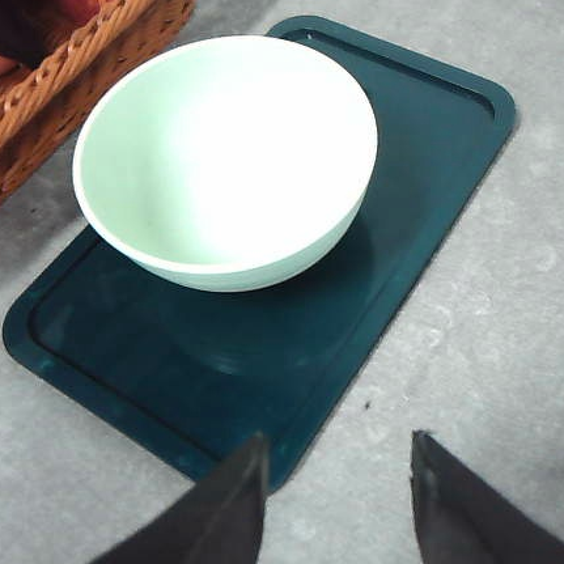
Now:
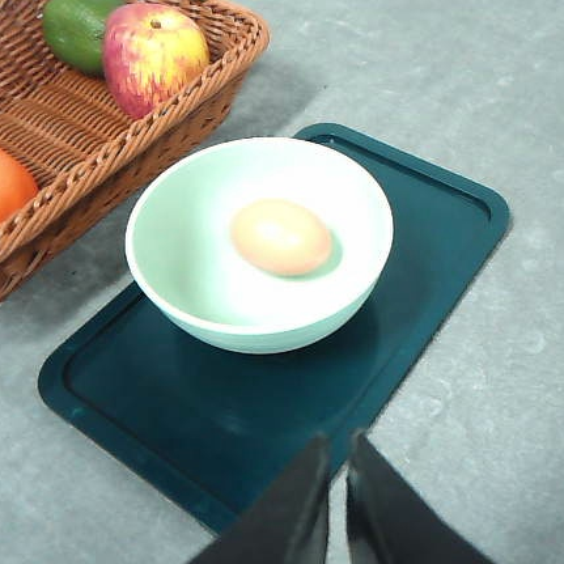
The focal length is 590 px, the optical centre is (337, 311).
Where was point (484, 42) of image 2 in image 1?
out of view
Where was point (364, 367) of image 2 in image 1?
[355, 297]
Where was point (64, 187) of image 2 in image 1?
[2, 114]
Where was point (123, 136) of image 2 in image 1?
[65, 48]
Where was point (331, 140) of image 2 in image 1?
[309, 36]
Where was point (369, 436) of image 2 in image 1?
[363, 373]
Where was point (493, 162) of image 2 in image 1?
[497, 50]
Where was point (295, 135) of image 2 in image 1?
[267, 32]
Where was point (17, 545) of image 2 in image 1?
out of view
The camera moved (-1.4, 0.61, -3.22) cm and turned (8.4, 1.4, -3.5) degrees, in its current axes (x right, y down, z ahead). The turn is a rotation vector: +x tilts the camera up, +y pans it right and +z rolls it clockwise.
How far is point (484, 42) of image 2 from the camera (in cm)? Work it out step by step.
In image 1: out of view, so can't triangulate
Estimated depth: about 50.2 cm
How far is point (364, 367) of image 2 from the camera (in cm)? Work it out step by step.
In image 1: (355, 297)
Lens distortion: small
Corrected for the turn = (355, 297) rotated by (-8.4, -1.4, 3.5) degrees = (339, 385)
Parallax in x = 339 - 364 = -25 px
Pixels from centre = 339 - 337 = 2 px
Depth = (focal length * move right - pixels from centre * move ahead) / parallax = (590 * (-1.4) - 2 * (-3.22)) / (-25) = (-826 - (-6.44)) / (-25) = -819.56 / (-25) = 32.8 cm
